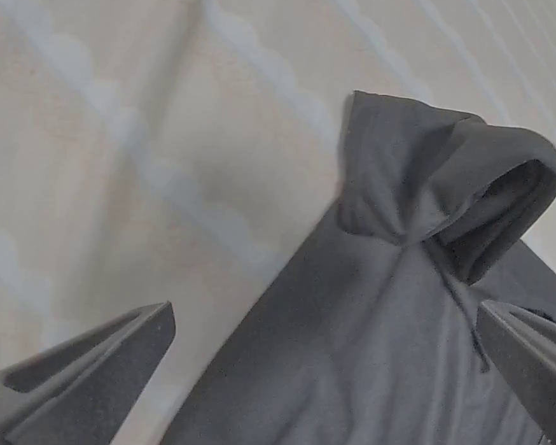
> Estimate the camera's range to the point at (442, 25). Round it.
21 cm, roughly.
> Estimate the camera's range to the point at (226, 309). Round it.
15 cm, roughly.
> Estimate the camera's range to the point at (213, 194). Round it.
14 cm, roughly.
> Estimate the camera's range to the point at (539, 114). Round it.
28 cm, roughly.
